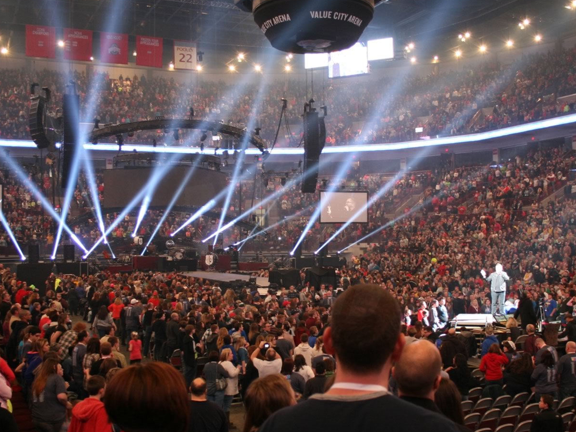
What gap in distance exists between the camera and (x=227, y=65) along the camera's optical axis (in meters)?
45.0

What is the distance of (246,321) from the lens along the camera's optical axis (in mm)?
12007

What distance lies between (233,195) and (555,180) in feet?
57.2

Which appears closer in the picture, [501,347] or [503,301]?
[501,347]

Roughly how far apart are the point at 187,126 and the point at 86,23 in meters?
20.1

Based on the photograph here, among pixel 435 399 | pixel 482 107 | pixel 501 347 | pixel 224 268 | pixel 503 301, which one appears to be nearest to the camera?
pixel 435 399

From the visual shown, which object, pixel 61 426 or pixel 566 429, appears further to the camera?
pixel 566 429

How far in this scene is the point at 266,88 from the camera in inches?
1747

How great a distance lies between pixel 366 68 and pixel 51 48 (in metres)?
16.1

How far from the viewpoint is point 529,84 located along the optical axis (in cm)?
3354

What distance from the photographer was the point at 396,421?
1.52 m

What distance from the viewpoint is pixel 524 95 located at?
108 ft

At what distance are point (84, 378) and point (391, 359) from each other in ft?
22.5

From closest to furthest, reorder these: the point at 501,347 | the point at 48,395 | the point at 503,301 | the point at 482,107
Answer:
the point at 48,395
the point at 501,347
the point at 503,301
the point at 482,107

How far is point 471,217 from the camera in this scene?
29386 mm

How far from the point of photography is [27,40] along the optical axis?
2720 cm

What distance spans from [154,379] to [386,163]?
39.6 m

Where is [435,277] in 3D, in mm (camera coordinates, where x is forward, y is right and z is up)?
(22313, 5197, -2178)

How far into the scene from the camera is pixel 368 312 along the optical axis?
1.76 meters

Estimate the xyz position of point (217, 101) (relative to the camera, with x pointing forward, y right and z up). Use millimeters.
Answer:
(42424, -4671, 7544)

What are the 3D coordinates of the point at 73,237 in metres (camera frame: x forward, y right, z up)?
(27.98, -9.36, -0.95)

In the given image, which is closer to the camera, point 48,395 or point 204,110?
point 48,395

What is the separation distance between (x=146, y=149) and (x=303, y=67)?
15634mm
